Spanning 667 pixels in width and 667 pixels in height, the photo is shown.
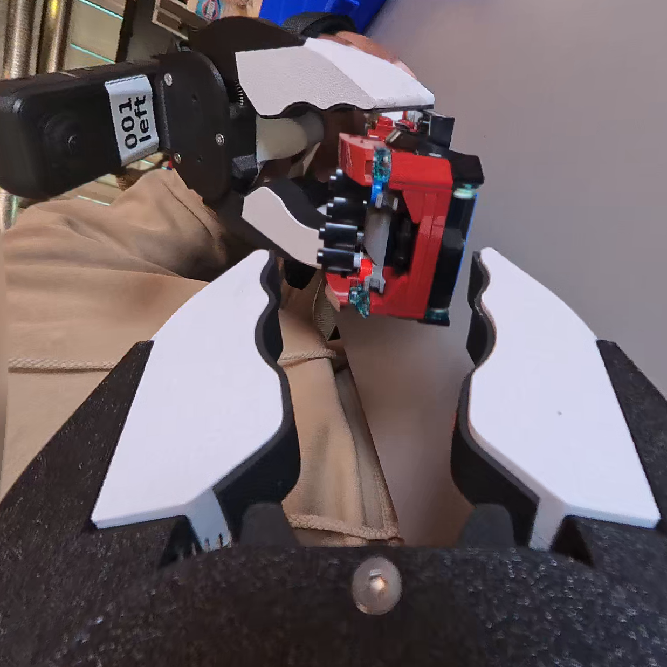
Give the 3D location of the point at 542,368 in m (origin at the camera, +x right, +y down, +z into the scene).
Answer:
(0.041, 0.006, 0.082)

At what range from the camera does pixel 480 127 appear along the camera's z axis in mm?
234

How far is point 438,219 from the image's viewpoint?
11.0 centimetres

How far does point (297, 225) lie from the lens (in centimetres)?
20.9

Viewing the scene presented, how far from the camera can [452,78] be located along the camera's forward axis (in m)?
0.270

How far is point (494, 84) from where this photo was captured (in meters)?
0.228

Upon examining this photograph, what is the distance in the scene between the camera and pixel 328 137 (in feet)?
0.773

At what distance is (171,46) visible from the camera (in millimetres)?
202

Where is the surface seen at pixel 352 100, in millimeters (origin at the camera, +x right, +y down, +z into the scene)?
(8, -91, 156)

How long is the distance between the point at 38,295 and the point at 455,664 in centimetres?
36.1

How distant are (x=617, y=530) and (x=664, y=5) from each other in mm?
197

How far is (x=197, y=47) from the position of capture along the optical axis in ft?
0.641

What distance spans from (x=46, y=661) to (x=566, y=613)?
0.054 metres

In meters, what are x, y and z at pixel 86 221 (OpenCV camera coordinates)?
(-0.212, -0.103, 0.392)

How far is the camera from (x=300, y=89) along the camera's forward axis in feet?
0.554

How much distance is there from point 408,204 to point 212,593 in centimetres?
9.0
